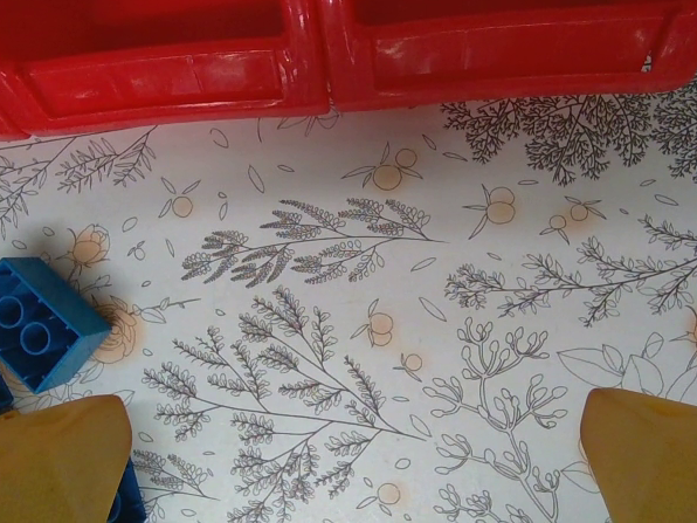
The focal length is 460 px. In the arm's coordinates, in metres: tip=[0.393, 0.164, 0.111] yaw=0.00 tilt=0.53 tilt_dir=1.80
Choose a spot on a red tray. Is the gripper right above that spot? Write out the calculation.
Red tray: at (421, 32)
Spot straight below the gripper: (383, 345)
Gap right in the picture ~ 0.017 m
Gap up in the picture ~ 0.105 m
Picture right, in the arm's axes = (cos(yaw), sin(yaw)) = (cos(0.00), sin(0.00)) = (1.000, 0.000)
Picture up, in the arm's axes = (-sin(yaw), cos(yaw)) = (0.000, 1.000)
Move = gap right * picture right + gap up * picture up = 0.017 * (1.000, 0.000) + 0.105 * (0.000, 1.000) = (0.017, 0.105) m
Goal = tip + move = (0.393, 0.164) + (0.017, 0.105) = (0.410, 0.269) m
Distance to move = sqrt(0.017**2 + 0.105**2) = 0.106 m
Lined up (within 0.02 m)? 0.106 >= 0.02, so no
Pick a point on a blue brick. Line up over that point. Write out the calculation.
Blue brick: at (32, 318)
Spot straight below the gripper: (383, 345)
Gap right in the picture ~ -0.142 m
Gap up in the picture ~ 0.013 m
Picture right, in the arm's axes = (cos(yaw), sin(yaw)) = (cos(0.00), sin(0.00)) = (1.000, 0.000)
Picture up, in the arm's axes = (-sin(yaw), cos(yaw)) = (0.000, 1.000)
Move = gap right * picture right + gap up * picture up = -0.142 * (1.000, 0.000) + 0.013 * (0.000, 1.000) = (-0.142, 0.013) m
Goal = tip + move = (0.393, 0.164) + (-0.142, 0.013) = (0.251, 0.177) m
Distance to move = sqrt((-0.142)**2 + 0.013**2) = 0.143 m
Lined up to begin with (within 0.02 m)? 0.143 >= 0.02, so no
